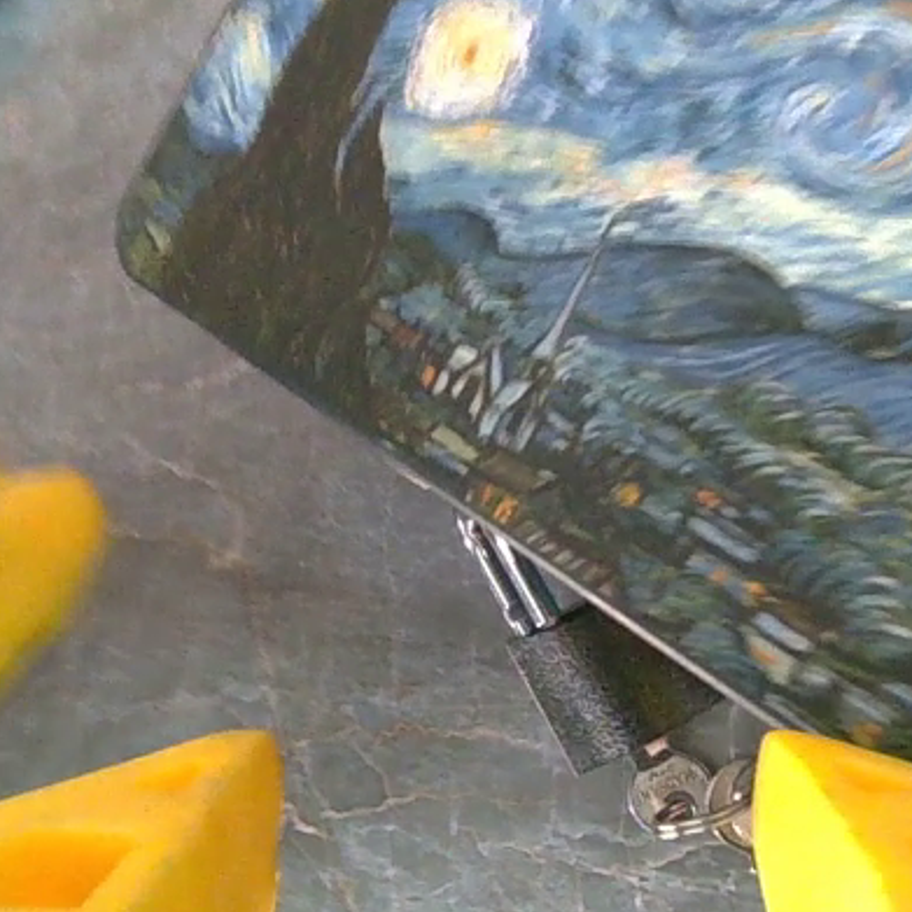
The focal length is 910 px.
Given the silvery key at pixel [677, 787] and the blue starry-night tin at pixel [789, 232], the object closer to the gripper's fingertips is the blue starry-night tin.
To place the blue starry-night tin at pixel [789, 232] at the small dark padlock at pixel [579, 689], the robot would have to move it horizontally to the left in the image.
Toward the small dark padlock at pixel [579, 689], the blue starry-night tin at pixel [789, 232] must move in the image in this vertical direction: down.
